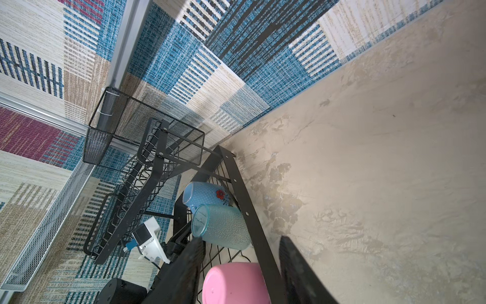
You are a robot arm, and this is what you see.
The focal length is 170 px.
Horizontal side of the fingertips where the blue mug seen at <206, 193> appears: left
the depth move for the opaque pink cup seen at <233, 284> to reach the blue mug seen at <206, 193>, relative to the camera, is farther
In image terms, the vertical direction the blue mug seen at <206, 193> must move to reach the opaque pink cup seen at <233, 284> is down.
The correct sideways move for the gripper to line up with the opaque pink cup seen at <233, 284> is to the left.
